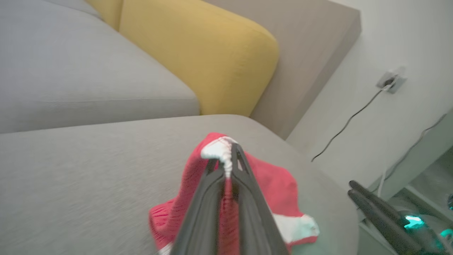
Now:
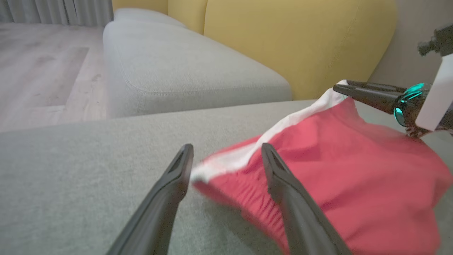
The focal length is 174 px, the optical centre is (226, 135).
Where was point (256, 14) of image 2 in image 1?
[172, 25]
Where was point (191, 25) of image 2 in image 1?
[106, 15]
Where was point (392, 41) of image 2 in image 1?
[276, 72]
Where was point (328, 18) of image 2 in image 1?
[227, 48]
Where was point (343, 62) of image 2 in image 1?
[237, 85]
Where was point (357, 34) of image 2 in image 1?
[247, 65]
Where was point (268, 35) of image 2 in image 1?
[182, 49]
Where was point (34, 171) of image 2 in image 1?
out of view
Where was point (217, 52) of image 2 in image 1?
[127, 58]
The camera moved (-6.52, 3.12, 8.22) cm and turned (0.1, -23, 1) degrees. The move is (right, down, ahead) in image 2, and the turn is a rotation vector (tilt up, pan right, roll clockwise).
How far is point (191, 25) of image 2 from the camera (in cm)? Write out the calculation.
In image 1: (106, 15)
Lens distortion: too large to triangulate
Depth by eye ≈ 147.7 cm
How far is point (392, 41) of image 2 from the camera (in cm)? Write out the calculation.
In image 1: (276, 72)
Lens distortion: too large to triangulate
Depth by eye ≈ 62.6 cm
